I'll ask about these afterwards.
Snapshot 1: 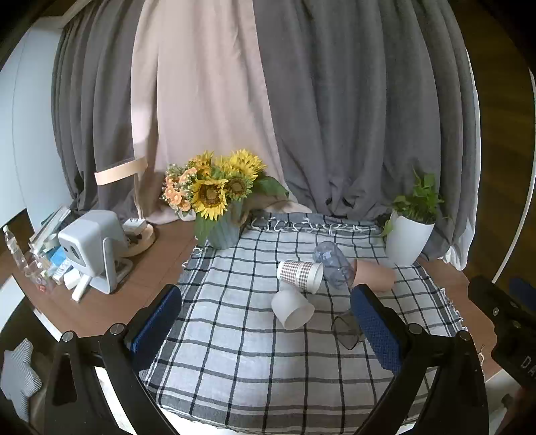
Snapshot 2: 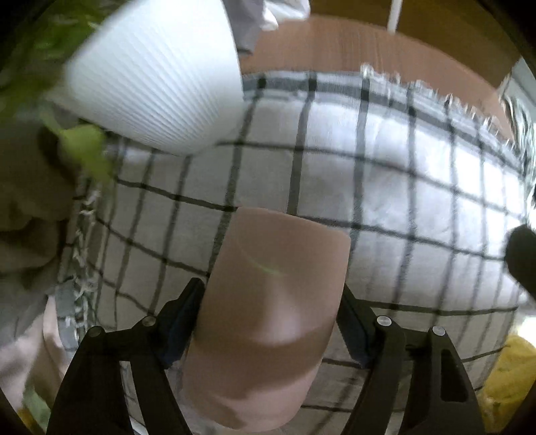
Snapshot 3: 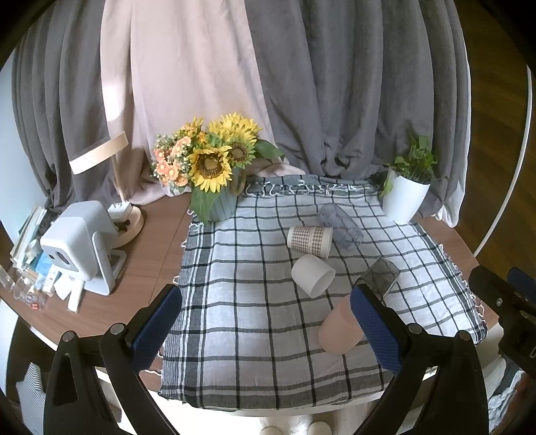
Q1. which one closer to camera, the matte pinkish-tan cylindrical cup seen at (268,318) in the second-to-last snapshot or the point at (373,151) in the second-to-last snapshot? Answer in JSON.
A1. {"value": "matte pinkish-tan cylindrical cup seen at (268,318) in the second-to-last snapshot"}

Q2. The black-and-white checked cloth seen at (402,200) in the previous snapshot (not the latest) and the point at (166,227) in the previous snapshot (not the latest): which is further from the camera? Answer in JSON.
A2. {"value": "point at (166,227) in the previous snapshot (not the latest)"}

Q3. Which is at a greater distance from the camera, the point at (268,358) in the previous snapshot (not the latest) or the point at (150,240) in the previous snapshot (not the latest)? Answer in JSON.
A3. {"value": "point at (150,240) in the previous snapshot (not the latest)"}

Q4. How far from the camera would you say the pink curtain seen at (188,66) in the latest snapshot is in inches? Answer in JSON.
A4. {"value_in": 15.6}

